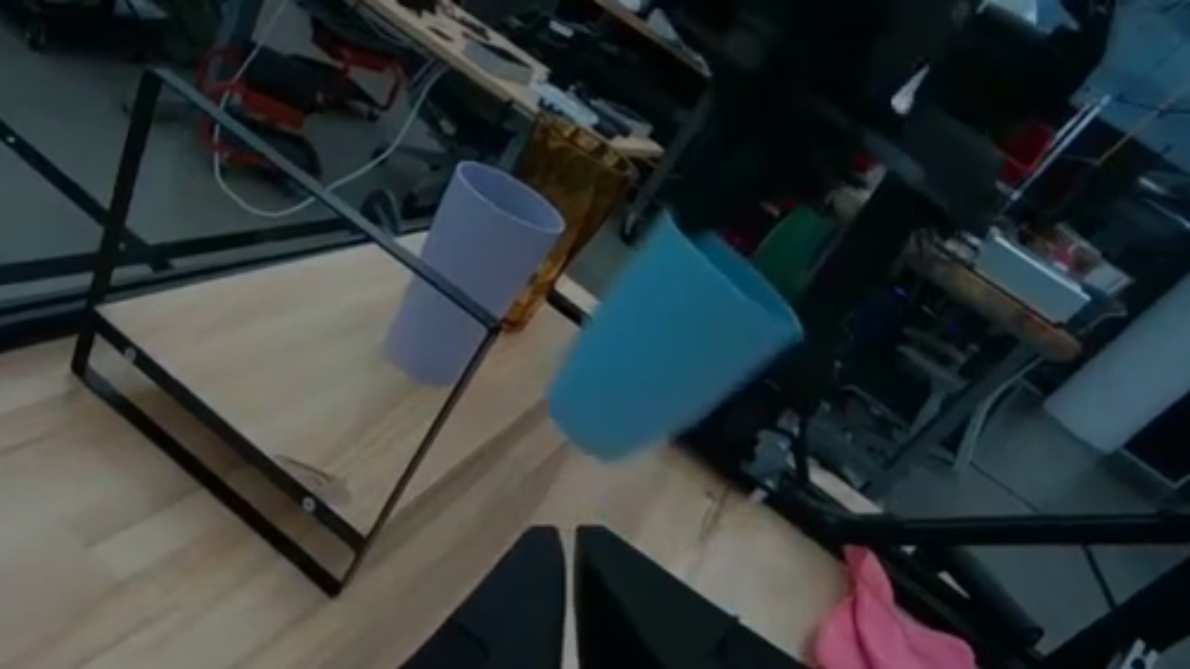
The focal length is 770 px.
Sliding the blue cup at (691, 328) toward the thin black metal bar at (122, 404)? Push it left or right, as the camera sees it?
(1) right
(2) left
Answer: 2
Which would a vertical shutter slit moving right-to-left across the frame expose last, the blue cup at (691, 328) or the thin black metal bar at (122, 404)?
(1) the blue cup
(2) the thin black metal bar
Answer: 2
